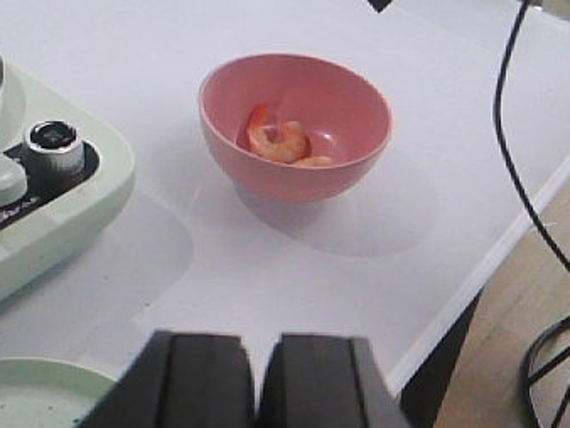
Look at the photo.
Question: Pixel <451, 29> is how far from pixel <159, 74>, in millimeters?
Answer: 297

Question: Can you estimate how far pixel <540, 133> is from pixel <186, 22>, in millimeters?
Answer: 320

Question: Work out how far pixel <451, 29> is from the camera's viewpoint. In millimeters, please.
Answer: 797

Question: From where the camera stands, is pixel <280, 139> or pixel <186, 22> closer?
Answer: pixel <280, 139>

